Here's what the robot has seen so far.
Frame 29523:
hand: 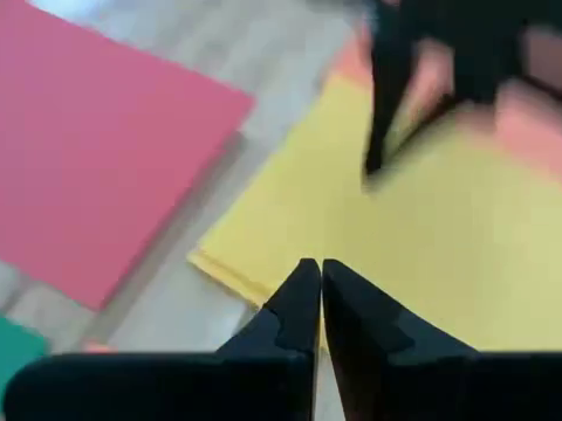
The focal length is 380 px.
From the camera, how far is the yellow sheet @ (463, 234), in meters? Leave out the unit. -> 0.310
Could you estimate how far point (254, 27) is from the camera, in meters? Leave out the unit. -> 0.426
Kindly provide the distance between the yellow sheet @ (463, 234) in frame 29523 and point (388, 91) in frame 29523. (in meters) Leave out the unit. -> 0.170
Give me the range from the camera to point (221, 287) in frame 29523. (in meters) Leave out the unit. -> 0.268
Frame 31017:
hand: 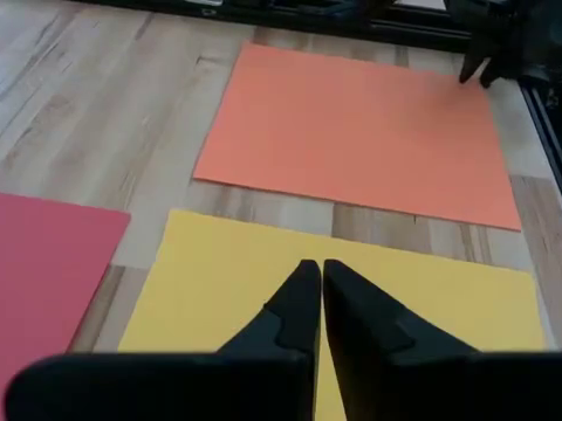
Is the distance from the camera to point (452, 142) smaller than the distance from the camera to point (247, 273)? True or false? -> False.
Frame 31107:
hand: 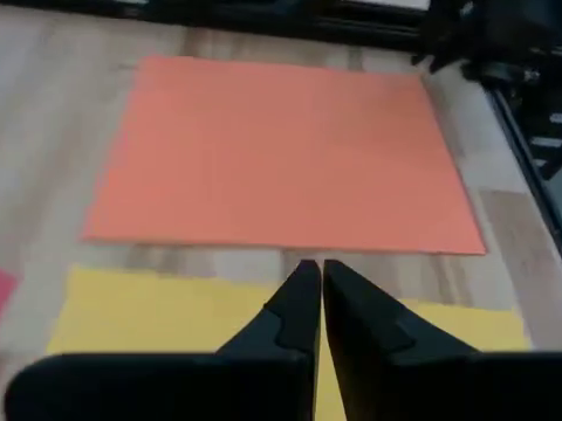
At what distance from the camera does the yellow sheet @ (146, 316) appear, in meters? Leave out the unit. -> 0.242
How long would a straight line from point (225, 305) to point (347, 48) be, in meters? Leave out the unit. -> 0.351
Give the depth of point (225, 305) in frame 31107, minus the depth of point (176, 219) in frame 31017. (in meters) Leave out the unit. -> -0.077
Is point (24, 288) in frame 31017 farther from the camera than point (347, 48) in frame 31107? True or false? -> False.
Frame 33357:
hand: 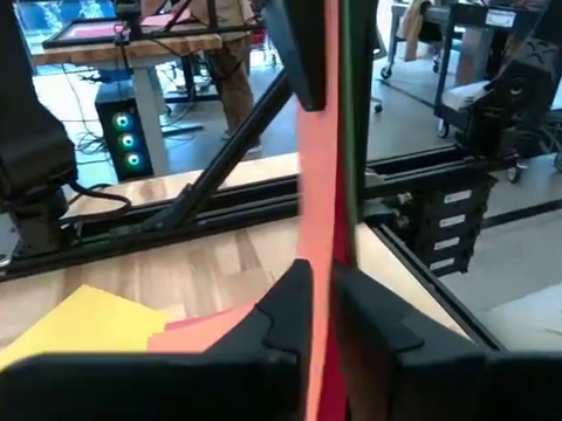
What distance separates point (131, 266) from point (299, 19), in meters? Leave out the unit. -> 0.375
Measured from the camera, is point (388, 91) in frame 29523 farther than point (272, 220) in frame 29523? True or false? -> False.
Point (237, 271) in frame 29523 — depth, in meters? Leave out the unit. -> 0.274
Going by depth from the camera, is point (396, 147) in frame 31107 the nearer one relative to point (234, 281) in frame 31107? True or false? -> False.
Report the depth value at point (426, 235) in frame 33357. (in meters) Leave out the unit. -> 0.571
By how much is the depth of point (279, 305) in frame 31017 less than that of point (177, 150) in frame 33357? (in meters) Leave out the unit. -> 2.536
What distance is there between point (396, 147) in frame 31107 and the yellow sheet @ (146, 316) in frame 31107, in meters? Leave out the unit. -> 0.260
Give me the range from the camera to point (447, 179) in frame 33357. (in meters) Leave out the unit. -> 0.538
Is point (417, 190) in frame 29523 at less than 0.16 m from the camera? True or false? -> False.
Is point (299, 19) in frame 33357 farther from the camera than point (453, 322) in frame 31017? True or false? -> False.
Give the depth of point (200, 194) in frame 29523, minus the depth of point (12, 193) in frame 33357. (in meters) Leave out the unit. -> -0.058
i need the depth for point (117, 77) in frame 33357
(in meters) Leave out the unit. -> 2.260
